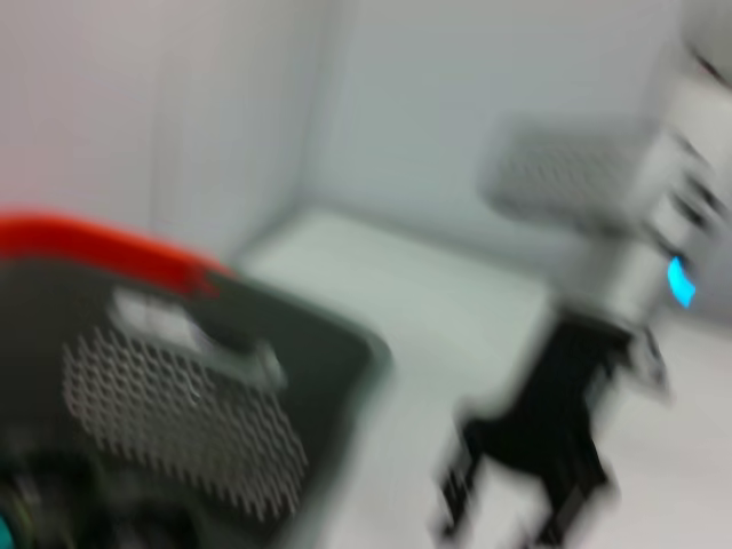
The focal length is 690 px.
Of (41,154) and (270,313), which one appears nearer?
(270,313)

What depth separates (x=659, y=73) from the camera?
2.536ft

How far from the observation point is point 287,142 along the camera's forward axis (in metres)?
0.86

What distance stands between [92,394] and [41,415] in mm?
40

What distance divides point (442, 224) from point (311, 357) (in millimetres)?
578

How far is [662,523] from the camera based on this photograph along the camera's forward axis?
1.696 feet

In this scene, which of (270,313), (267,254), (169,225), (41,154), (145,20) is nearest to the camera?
(270,313)

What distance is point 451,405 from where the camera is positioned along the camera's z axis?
59.1 cm

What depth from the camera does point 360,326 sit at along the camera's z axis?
337 millimetres

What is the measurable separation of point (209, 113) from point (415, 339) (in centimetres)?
28.4

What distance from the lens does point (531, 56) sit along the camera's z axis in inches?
31.55

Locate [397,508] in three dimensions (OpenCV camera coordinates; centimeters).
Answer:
(2.7, 15.9, 48.4)

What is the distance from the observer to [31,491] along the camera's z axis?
0.43 metres

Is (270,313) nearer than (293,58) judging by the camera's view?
Yes

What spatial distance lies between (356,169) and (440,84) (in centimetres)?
16.2

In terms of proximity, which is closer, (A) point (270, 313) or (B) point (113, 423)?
(A) point (270, 313)

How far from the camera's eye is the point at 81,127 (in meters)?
0.47

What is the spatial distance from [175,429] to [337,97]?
56.1 centimetres

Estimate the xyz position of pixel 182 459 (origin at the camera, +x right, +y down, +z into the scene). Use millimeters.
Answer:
(-114, 117, 454)

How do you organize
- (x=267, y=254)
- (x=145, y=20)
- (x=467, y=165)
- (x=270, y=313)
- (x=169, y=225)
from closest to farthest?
(x=270, y=313)
(x=145, y=20)
(x=169, y=225)
(x=267, y=254)
(x=467, y=165)

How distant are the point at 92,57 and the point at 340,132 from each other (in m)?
0.48

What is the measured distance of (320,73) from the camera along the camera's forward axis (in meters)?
0.88

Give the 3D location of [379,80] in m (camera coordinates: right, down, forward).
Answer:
(0.025, -0.246, 0.866)
